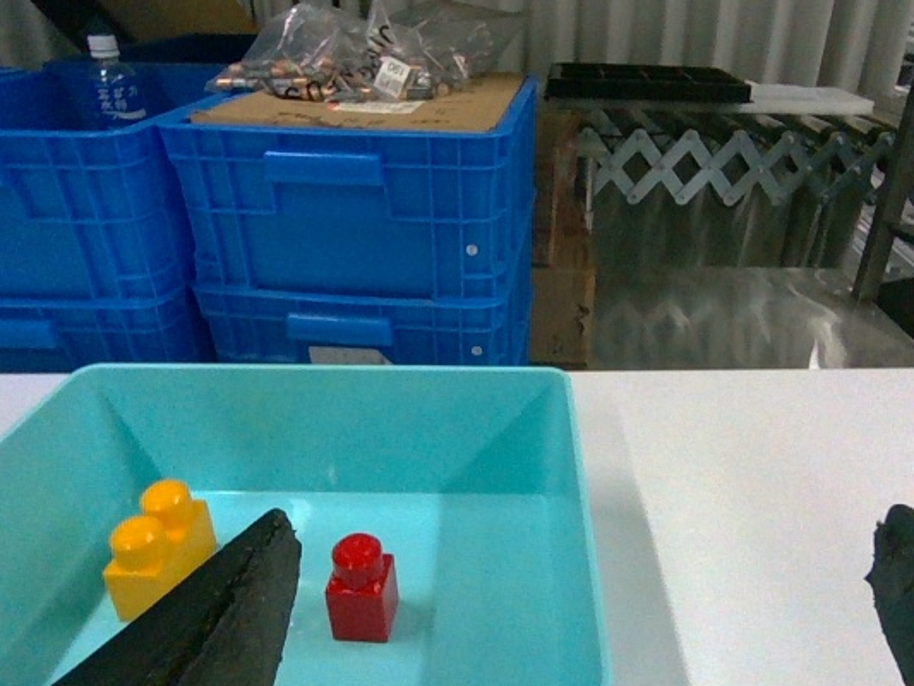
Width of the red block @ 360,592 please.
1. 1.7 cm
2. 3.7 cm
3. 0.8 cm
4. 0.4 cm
2
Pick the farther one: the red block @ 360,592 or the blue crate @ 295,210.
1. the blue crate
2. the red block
1
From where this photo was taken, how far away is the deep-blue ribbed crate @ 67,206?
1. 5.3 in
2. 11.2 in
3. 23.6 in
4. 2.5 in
3
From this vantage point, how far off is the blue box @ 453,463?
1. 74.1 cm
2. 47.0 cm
2
